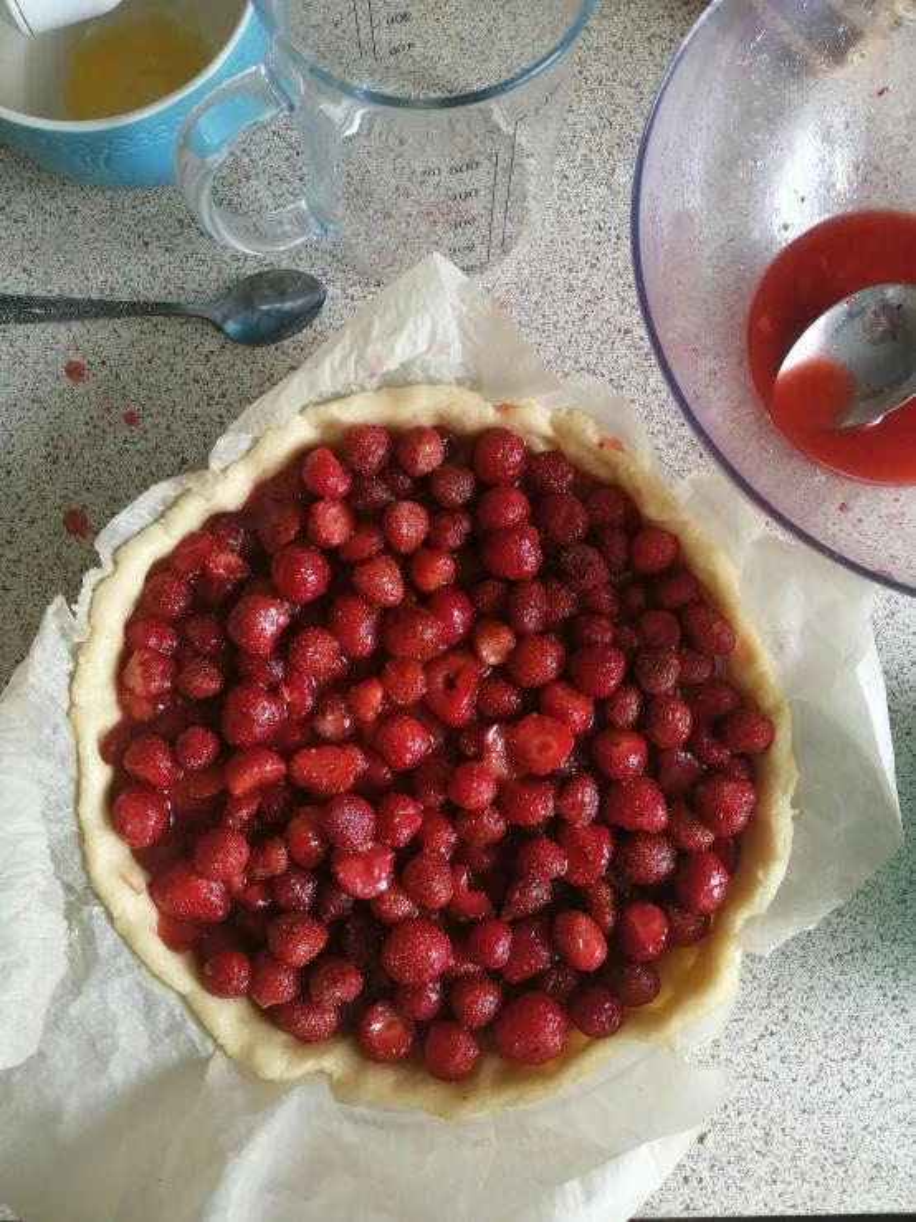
1. how far away is the glazed strawberry located at (189, 895) from the camera in this shot
Tell me briefly.
It's 58.1cm away.
2. Length of the straight line joining the tart shell located at (343, 1052) and the glazed strawberry located at (189, 895)? Tell me briefly.
I get 7.7cm.
3. Q: distance between the point at (169, 113) and the yellow liquid in cup located at (133, 66)? Tell me briefly.
roughly 6.2cm
4. The point at (817, 40) is how far from the point at (870, 485)? Tell me briefly.
It comes to 16.4cm.
5. How far does the camera sit from the yellow liquid in cup? Tell me briefly.
It's roughly 63.9cm from the lens.
6. Range to the point at (169, 113)? Tell me briefly.
It's roughly 59.2cm from the lens.
7. Depth of the point at (708, 979) from the viewer? Tell me briefly.
57.8cm or so.
8. i need the depth for the tart shell
Tell me briefly.
Looks like 58.4cm.
